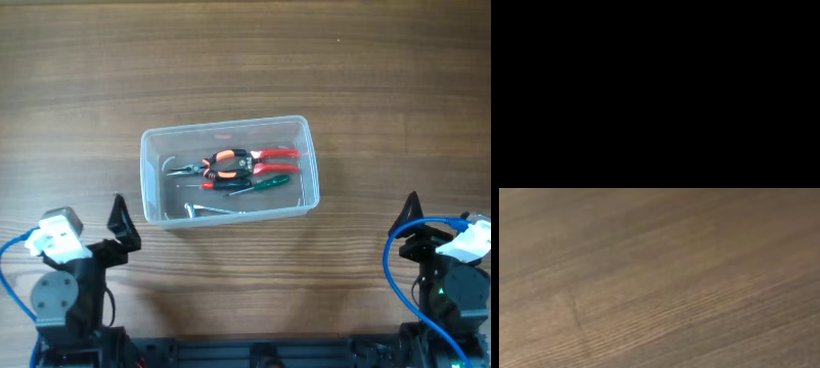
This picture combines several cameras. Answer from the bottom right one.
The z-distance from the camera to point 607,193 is 51.6 cm.
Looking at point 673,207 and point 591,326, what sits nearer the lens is point 591,326.
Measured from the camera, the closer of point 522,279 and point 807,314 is point 807,314.
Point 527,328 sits 34.3 cm from the camera.
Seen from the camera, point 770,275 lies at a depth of 36.2 cm.
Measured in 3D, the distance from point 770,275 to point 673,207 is 15.2 cm.
